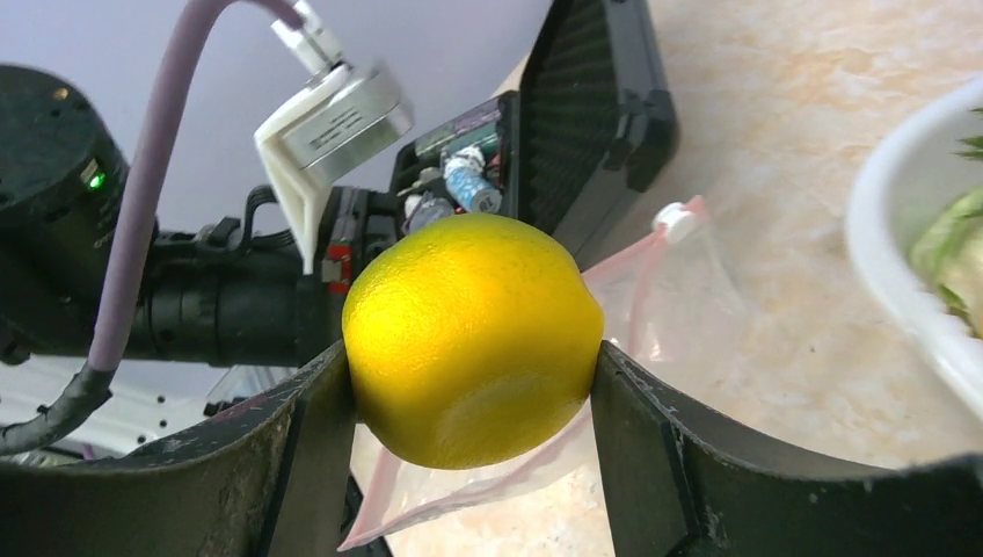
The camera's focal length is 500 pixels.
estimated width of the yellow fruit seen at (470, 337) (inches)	2.5
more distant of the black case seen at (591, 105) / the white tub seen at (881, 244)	black case
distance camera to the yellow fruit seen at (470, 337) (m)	0.116
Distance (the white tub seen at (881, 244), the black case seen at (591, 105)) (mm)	267
